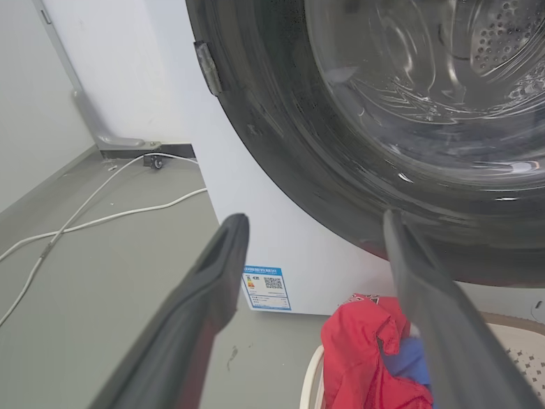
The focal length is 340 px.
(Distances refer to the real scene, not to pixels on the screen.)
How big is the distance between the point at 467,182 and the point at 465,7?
17.3cm

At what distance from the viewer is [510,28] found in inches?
11.39

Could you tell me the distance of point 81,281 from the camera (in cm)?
82.8

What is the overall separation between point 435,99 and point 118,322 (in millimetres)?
683

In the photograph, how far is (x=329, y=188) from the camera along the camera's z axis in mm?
366

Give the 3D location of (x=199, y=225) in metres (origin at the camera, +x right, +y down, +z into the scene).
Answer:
(-0.180, 0.053, 0.901)

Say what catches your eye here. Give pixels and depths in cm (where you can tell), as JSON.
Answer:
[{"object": "bulging clear glass window", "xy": [482, 61]}, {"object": "washing machine door", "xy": [336, 186], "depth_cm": 36.4}]

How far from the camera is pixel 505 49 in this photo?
30.1 centimetres

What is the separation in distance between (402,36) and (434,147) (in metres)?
0.122

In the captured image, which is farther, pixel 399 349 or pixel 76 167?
pixel 76 167

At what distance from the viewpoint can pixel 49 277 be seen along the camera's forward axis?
864mm

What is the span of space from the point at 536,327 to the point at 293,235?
1.049 ft

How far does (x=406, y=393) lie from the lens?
14.51 inches

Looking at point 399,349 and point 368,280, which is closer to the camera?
point 399,349

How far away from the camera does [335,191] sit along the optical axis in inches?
14.43

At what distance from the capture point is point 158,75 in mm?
1044

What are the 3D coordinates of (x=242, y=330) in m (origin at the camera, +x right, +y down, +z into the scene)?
(-0.052, 0.222, 0.623)

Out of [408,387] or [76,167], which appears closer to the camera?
[408,387]
